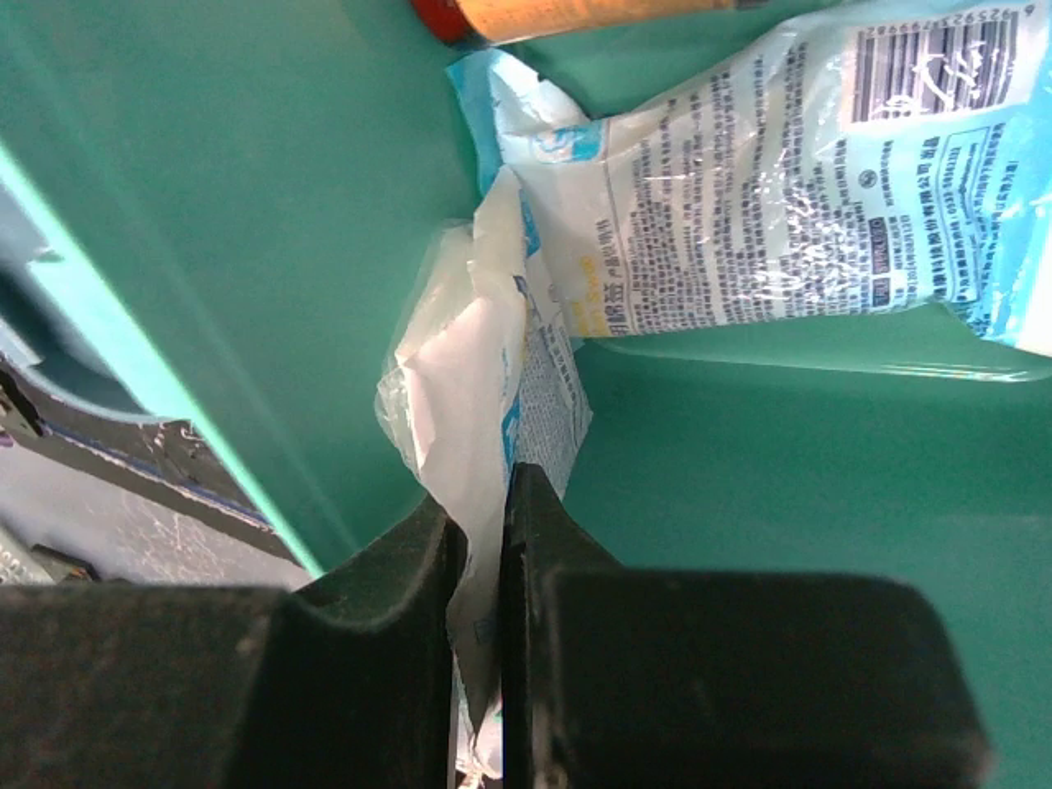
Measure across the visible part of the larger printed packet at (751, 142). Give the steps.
Actual span: about 6.1 cm
Opposite edges: (751, 46), (751, 321)
Span in the image = 321 - 46 = 275 px
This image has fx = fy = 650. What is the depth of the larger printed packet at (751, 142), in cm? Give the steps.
Distance from the camera = focal length * actual span / span in the image = 650 * 6.1 / 275 = 14.4 cm
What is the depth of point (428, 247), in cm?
14.0
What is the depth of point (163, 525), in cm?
54.7
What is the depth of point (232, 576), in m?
0.577
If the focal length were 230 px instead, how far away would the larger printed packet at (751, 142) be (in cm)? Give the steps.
Distance from the camera = focal length * actual span / span in the image = 230 * 6.1 / 275 = 5.1 cm
